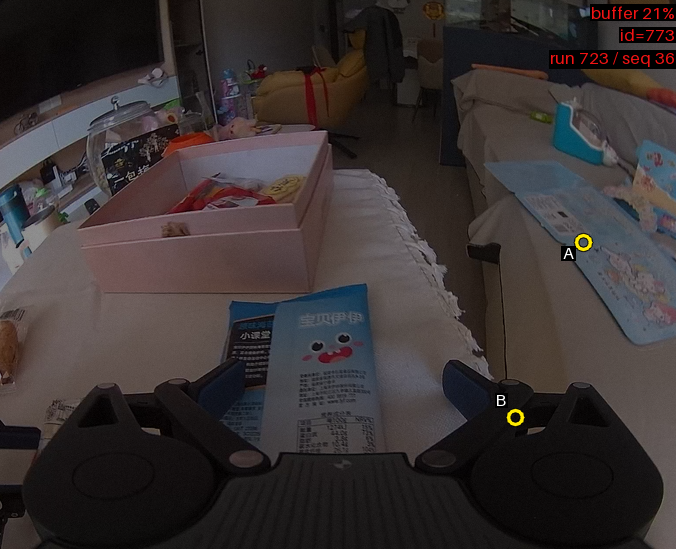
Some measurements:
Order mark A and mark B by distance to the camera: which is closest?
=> mark B
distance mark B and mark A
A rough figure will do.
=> approx. 48 cm
